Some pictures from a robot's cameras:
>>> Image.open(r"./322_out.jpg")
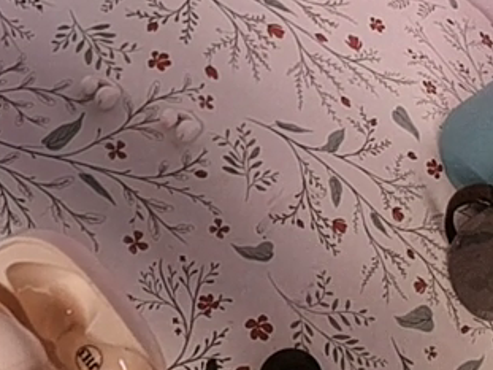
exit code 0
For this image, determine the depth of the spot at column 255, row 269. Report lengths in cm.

34.4

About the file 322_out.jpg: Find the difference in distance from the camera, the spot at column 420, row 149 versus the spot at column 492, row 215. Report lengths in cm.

8.6

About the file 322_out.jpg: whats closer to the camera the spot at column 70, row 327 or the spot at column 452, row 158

spot at column 70, row 327

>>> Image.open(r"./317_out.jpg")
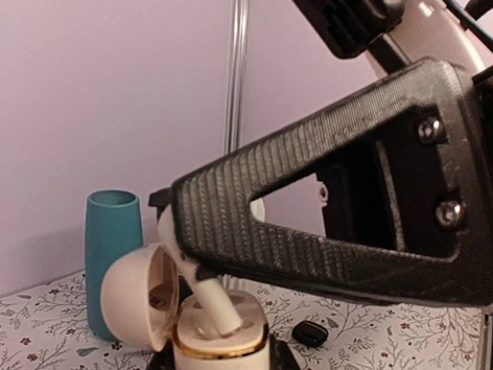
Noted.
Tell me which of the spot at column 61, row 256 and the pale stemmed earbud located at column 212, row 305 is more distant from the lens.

spot at column 61, row 256

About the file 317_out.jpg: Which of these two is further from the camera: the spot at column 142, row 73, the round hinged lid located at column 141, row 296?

spot at column 142, row 73

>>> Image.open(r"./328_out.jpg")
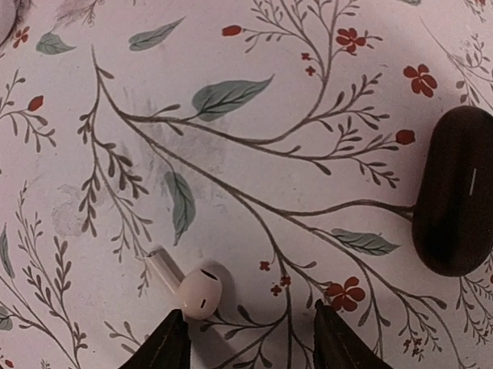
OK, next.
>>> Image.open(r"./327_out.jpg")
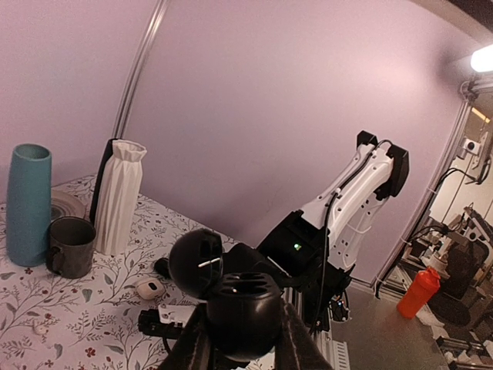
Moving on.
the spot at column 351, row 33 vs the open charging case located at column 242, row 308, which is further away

spot at column 351, row 33

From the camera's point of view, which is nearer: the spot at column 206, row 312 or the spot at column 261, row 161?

spot at column 206, row 312

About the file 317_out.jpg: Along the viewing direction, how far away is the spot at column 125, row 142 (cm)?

68.8

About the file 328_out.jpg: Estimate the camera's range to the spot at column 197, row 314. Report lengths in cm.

9.3

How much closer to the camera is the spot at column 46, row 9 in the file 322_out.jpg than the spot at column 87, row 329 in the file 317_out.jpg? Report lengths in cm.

12.2

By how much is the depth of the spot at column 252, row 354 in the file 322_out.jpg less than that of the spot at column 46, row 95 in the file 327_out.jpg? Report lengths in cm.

17.2

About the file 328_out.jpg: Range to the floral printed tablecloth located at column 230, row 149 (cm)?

9.9

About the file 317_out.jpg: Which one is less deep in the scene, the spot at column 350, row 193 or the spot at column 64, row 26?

spot at column 350, row 193

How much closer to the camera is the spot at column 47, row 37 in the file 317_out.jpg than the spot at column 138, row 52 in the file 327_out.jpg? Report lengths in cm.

26.2

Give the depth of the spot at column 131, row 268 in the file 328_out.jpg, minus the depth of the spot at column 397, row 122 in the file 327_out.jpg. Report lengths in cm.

-56.0

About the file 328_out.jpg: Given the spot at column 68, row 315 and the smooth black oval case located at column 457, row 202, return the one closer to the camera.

smooth black oval case located at column 457, row 202

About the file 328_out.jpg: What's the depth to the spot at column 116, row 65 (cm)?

10.3

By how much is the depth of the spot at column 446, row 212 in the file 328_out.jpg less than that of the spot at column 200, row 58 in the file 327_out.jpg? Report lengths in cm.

67.2

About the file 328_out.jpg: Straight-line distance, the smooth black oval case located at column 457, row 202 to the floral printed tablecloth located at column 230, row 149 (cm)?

8.4

